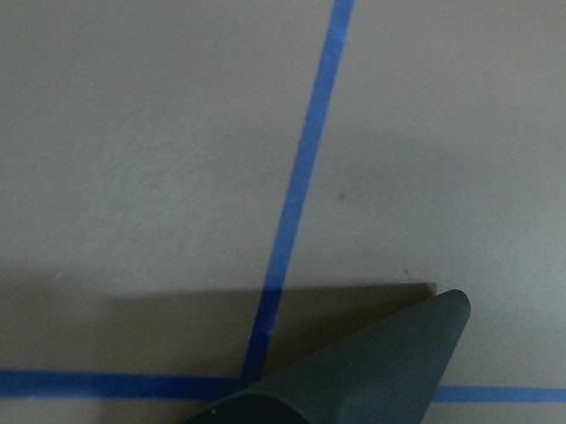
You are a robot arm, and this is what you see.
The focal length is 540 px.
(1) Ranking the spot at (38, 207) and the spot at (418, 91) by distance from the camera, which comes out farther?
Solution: The spot at (418, 91) sits farther back.
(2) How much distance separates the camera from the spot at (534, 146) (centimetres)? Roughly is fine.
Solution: Depth: 33 cm.
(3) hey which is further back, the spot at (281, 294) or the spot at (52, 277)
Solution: Probably the spot at (281, 294).
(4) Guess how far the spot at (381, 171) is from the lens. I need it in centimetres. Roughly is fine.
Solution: Roughly 26 cm from the viewpoint.
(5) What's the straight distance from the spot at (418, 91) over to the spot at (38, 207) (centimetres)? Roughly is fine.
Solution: I get 18 cm.
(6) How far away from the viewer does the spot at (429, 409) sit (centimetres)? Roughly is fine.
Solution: That's 31 cm.
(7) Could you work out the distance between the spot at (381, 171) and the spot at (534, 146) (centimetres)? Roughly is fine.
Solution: Around 13 cm, point to point.
